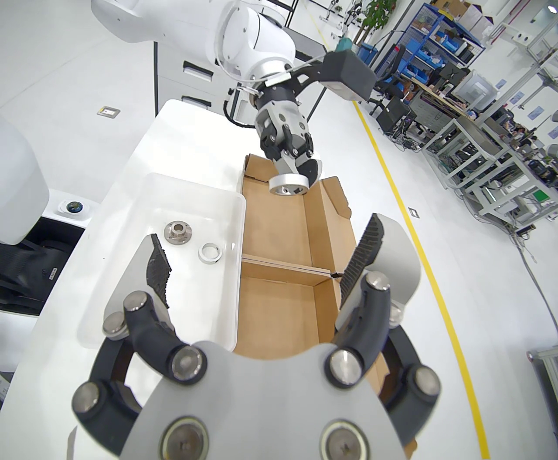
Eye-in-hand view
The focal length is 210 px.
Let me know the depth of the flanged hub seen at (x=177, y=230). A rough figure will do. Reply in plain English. Relative to the camera, the flanged hub seen at (x=177, y=230) sits at a depth of 451 mm.
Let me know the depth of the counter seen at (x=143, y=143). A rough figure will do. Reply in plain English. Relative to the camera, the counter seen at (x=143, y=143) sits at a depth of 562 mm.
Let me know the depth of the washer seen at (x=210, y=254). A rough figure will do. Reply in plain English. Relative to the camera, the washer seen at (x=210, y=254) sits at a depth of 456 mm.
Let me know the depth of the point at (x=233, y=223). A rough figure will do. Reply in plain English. Relative to the camera, the point at (x=233, y=223) sits at a depth of 466 mm.
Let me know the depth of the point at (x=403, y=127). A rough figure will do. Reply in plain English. Relative to the camera, the point at (x=403, y=127) sits at a depth of 3294 mm.
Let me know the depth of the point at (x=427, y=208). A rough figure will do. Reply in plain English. Relative to the camera, the point at (x=427, y=208) sits at a depth of 2424 mm.
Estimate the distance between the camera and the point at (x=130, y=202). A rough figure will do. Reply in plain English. Looking through the camera, the point at (x=130, y=202) is about 454 mm away.
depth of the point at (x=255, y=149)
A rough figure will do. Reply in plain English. The camera is separated from the point at (x=255, y=149) by 723 mm.
